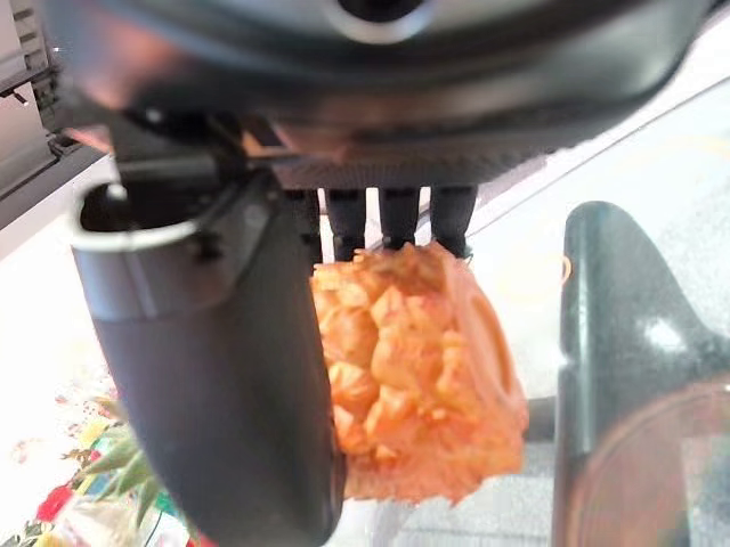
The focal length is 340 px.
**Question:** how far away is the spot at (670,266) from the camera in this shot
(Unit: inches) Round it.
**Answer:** Around 7 in.

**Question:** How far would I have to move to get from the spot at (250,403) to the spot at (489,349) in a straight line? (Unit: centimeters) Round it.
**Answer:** 8 cm or so.

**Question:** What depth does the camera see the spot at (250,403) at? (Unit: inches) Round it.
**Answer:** About 2 in.

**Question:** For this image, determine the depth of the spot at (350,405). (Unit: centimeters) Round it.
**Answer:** Around 9 cm.

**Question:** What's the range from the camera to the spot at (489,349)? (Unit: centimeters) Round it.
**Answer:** About 11 cm.

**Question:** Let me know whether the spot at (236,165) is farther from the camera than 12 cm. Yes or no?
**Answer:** No

